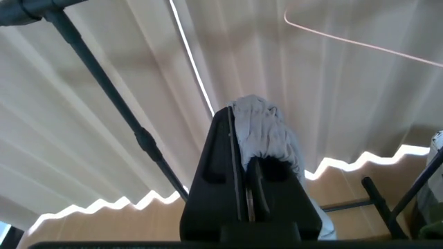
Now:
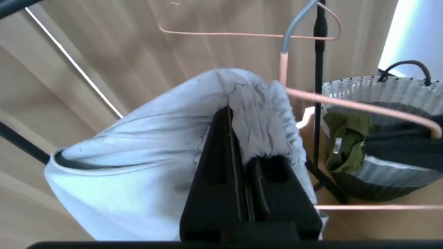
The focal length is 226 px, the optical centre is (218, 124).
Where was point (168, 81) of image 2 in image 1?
[265, 75]
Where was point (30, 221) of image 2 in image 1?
[101, 160]
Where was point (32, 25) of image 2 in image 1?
out of view
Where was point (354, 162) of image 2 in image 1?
out of view
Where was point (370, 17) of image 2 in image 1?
out of view
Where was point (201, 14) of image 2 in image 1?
[333, 9]
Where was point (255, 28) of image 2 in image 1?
[389, 40]
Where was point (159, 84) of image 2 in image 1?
[255, 74]
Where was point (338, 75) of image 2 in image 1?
out of view
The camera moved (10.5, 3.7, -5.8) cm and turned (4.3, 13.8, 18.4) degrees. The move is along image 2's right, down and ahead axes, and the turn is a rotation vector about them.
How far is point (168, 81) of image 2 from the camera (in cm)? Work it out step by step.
Match in image 1: (265, 75)
Lens distortion: small
Without the rotation = (265, 75) rotated by (-4.3, -13.8, -18.4) degrees = (196, 89)
Shift in x = 196 - 168 = 28 px
Pixels from centre = 196 - 218 = -22 px
Depth = (focal length * move right - pixels from centre * move ahead) / shift = (226 * 10.5 - (-22) * (-5.8)) / 28 = (2373 - 127.6) / 28 = 2245.4 / 28 = 80.2 cm
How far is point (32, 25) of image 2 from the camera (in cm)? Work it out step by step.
Match in image 1: out of view, so can't triangulate
Estimated depth ≈ 54.5 cm
